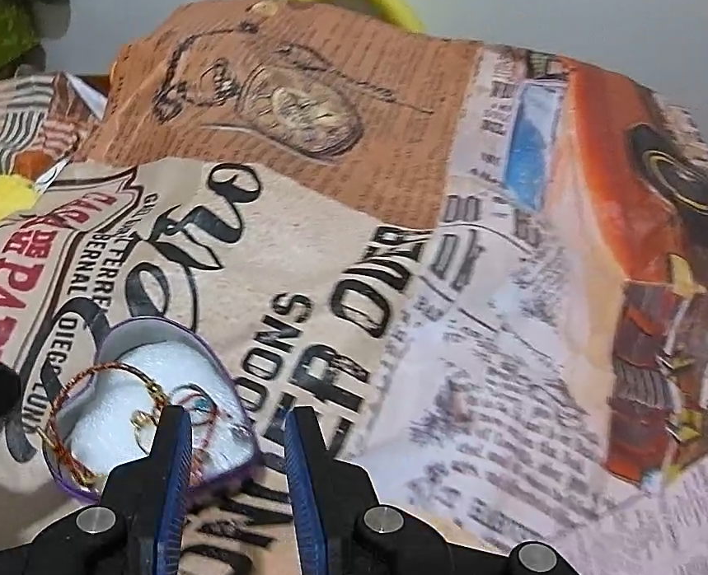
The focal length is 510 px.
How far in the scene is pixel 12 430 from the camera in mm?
221

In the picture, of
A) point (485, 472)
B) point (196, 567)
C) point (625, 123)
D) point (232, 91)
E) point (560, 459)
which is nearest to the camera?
point (196, 567)

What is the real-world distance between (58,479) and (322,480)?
0.171m

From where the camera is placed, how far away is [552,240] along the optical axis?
411 millimetres

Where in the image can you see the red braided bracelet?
(74, 413)

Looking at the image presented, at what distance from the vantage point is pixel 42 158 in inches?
29.09

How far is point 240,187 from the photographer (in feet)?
1.205

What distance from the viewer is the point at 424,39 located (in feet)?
2.031

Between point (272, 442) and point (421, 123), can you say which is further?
point (421, 123)

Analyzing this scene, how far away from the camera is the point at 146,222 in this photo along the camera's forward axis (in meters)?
0.352

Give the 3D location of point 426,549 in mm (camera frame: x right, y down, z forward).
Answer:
(13, 41, 73)

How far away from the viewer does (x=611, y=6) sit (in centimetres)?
101.5

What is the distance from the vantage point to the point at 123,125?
45.8 cm

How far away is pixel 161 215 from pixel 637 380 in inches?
15.16

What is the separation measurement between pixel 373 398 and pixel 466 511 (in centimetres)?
8.3

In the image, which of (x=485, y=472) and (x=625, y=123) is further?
(x=625, y=123)

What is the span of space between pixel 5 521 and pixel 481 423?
0.247 m

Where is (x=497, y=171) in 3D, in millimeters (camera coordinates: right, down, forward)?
(158, -122, 525)
